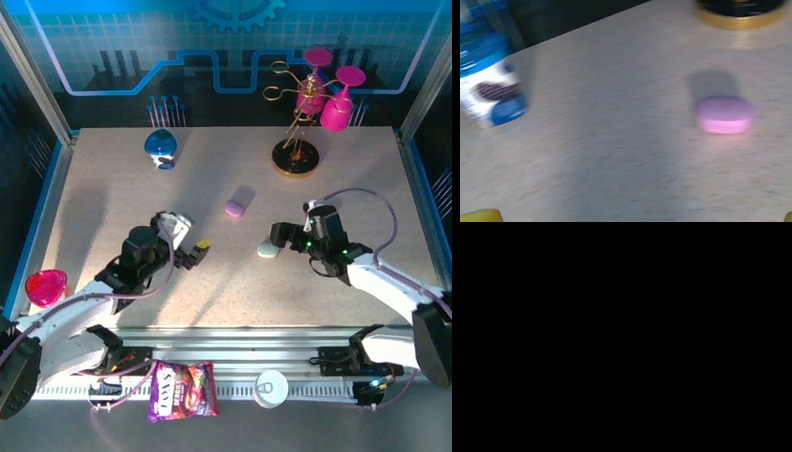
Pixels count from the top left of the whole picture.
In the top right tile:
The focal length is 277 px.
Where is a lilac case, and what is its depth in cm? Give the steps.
Pixel: (726, 114)
Edges: (698, 115), (753, 115)
Apparent size = 753 - 698 = 55 px
Real size: about 5.7 cm
Distance from the camera = focal length * real size / apparent size = 277 * 5.7 / 55 = 28.7 cm
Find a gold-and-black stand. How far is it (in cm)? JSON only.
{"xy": [741, 4], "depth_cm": 45.4}
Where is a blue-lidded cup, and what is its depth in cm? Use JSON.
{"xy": [470, 75], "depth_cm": 30.3}
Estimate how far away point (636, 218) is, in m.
0.251
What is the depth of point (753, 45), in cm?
40.4
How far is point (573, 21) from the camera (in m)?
0.530
